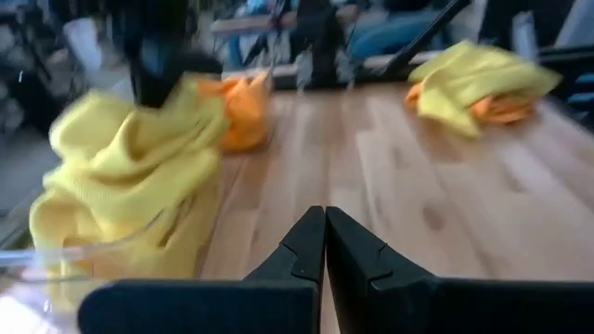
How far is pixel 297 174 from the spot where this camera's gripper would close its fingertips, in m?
0.302

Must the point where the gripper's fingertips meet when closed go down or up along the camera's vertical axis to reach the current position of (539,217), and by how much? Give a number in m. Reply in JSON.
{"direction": "down", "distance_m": 0.029}

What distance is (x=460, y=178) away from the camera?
0.367 meters

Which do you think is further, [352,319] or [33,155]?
[33,155]

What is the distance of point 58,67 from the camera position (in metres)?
3.617

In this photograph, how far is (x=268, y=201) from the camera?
1.222ft

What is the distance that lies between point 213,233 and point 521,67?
0.507 metres

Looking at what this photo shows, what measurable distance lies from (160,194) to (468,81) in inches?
18.13

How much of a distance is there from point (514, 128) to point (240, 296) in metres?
0.527

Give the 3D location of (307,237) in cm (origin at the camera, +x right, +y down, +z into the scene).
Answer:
(0.2, 1.7, 7.8)

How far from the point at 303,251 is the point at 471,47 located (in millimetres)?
593

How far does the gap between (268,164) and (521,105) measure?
0.399 meters

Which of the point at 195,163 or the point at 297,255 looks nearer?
the point at 297,255

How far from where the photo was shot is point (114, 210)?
23.1cm

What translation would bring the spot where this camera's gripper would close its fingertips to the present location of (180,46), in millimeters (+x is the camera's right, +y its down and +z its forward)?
(-99, -111, 114)

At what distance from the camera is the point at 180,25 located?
26.0cm

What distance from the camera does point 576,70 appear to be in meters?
0.604

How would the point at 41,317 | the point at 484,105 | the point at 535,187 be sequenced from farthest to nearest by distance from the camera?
the point at 484,105, the point at 535,187, the point at 41,317

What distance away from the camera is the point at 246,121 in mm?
446

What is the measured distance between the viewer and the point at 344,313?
76 millimetres

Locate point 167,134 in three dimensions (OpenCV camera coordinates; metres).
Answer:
(-0.120, -0.033, 0.273)

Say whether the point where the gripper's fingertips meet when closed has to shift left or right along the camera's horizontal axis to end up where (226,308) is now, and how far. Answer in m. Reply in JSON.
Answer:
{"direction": "left", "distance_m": 0.019}

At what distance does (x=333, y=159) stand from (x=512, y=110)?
0.951 feet

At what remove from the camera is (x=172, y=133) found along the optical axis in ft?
0.906

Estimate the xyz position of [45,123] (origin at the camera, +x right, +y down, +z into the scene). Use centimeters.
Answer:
(-239.8, -43.9, 281.3)

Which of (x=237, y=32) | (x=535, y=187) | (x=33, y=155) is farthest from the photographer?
(x=33, y=155)
